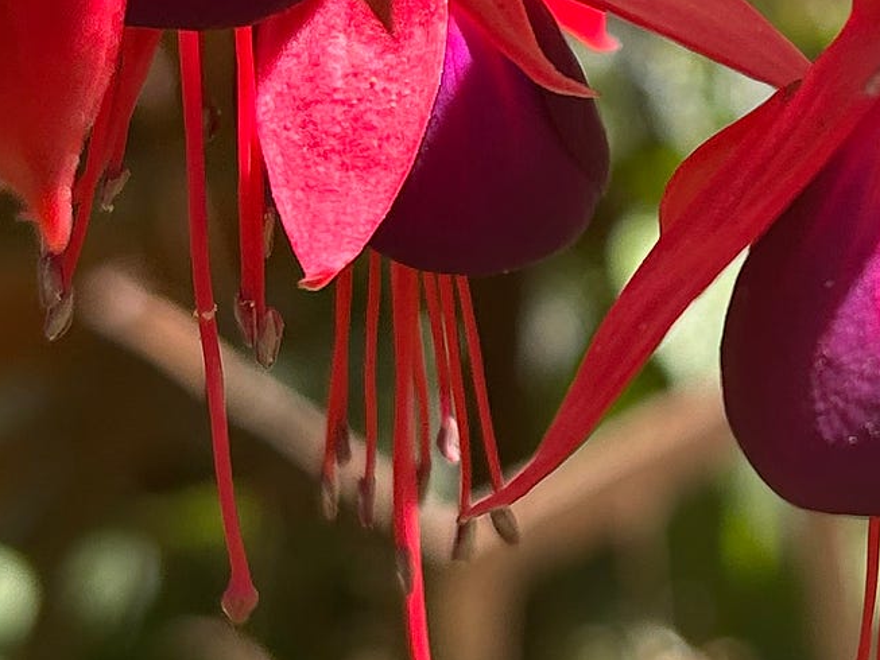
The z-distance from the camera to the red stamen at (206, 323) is 8.5 inches.
